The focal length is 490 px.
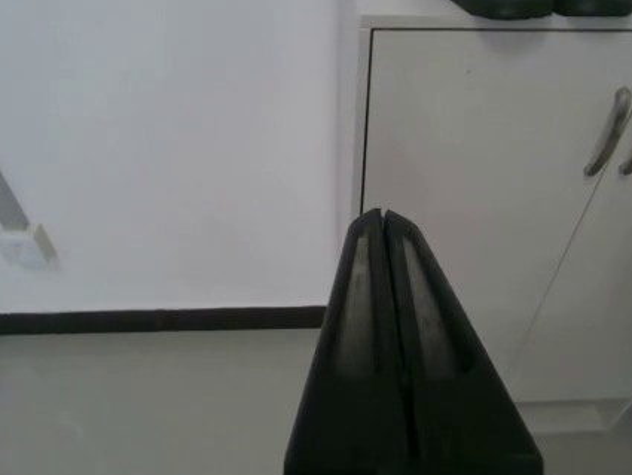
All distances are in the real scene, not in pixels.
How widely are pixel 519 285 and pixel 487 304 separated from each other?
1.47 inches

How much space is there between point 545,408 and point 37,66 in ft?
2.572

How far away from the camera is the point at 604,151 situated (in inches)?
13.67

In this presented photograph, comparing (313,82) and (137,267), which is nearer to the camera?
(313,82)

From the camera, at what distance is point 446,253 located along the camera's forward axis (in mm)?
423

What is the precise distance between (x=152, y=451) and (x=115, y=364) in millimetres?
162

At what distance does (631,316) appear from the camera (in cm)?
50.0

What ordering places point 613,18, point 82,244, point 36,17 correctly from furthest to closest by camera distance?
point 82,244, point 36,17, point 613,18

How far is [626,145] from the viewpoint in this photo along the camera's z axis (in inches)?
13.96

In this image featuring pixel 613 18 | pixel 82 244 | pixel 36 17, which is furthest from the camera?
pixel 82 244

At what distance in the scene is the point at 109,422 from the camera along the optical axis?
0.717 metres

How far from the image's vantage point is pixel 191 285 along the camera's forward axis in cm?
75.4

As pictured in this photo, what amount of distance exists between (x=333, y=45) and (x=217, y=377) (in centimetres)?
51.6

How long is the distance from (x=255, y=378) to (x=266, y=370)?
0.90 inches

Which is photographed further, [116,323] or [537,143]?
[116,323]

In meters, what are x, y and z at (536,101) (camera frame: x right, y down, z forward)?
(0.151, -0.093, 0.326)

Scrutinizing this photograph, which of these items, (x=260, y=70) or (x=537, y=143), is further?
(x=260, y=70)

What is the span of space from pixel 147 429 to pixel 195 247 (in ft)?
0.894

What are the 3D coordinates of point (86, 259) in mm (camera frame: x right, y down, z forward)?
(-328, 32, 712)

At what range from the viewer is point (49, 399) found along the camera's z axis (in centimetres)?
74.3

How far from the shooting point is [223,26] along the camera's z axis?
503 mm

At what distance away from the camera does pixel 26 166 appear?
60.8 centimetres

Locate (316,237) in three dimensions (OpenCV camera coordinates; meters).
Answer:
(0.000, 0.000, 0.691)
